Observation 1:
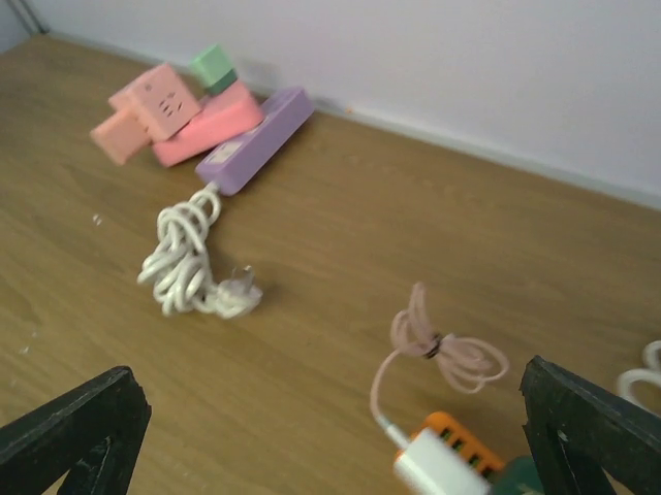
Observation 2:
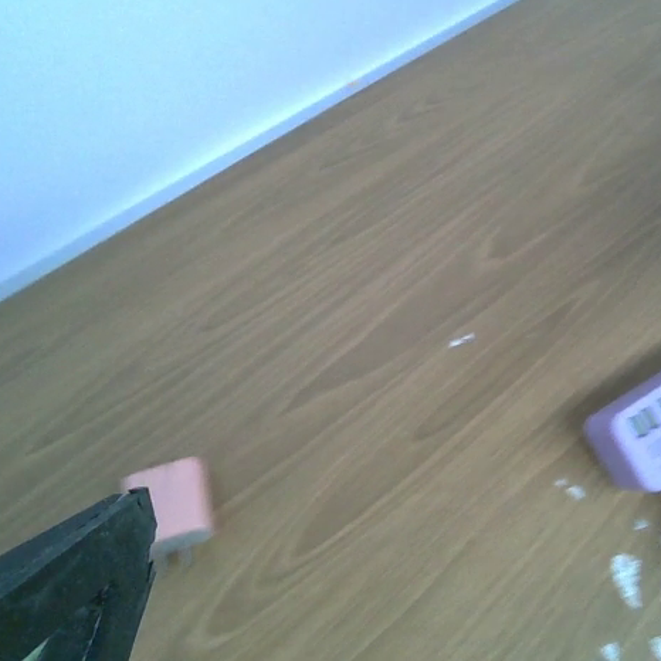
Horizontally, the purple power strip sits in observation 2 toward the right.
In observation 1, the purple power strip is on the left.
